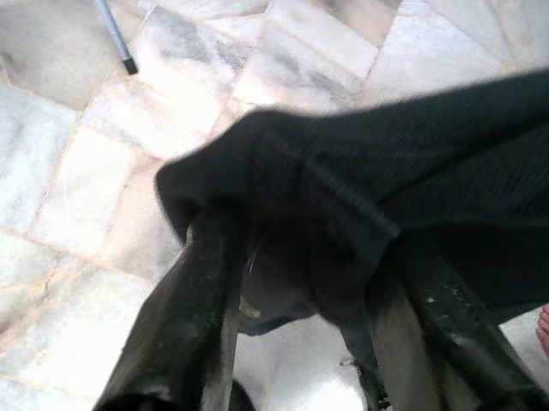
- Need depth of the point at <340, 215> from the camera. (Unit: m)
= 0.071
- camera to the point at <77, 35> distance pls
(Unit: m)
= 0.741
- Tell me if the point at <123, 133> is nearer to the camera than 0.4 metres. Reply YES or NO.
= NO.
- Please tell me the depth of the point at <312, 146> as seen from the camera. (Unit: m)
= 0.070
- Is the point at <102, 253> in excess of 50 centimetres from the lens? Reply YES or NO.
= YES.
